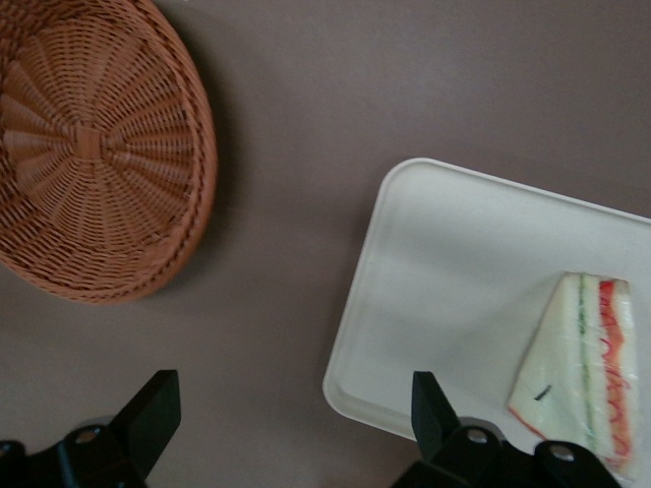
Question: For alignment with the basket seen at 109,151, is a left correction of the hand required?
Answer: Yes

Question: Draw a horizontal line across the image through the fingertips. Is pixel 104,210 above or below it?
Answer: Above

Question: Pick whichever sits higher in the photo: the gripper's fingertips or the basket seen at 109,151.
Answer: The basket seen at 109,151

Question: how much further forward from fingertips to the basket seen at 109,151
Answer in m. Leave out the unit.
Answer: 0.228

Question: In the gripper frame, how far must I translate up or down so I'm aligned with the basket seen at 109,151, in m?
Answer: 0.108 up

